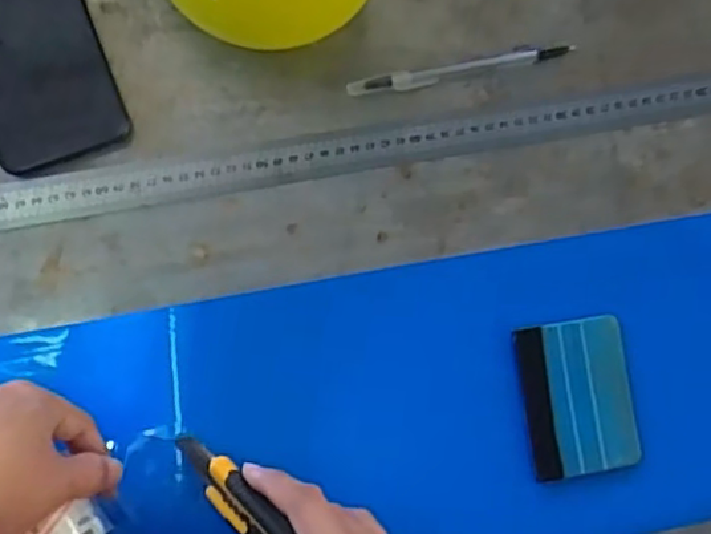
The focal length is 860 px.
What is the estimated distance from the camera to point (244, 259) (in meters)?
0.533

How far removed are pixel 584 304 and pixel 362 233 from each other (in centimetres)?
15.3

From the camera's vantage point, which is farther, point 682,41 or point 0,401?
point 682,41

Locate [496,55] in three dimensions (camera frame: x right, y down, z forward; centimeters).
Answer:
(9.3, -13.9, 56.4)

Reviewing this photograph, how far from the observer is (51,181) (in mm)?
521

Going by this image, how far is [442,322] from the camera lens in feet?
1.800

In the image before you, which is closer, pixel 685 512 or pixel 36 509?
pixel 36 509

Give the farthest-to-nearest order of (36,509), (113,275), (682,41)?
(682,41)
(113,275)
(36,509)

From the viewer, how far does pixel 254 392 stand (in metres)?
0.550

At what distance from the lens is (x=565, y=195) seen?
0.565 metres

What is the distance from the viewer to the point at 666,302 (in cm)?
56.7

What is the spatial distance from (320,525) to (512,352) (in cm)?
18.0

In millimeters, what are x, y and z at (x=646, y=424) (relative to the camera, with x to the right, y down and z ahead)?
(189, 102, 560)

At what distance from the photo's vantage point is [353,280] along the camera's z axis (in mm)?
542

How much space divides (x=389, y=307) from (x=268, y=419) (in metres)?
0.106

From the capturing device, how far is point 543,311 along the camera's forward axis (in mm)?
555

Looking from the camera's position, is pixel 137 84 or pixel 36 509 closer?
pixel 36 509

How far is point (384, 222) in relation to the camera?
54.8 centimetres

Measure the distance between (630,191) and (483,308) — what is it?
5.06 inches

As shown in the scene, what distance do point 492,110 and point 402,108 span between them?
60mm

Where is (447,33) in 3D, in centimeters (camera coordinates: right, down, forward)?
(6.0, -15.3, 56.2)

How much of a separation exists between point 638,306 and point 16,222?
399 millimetres

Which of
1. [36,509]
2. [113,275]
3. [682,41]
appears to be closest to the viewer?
[36,509]
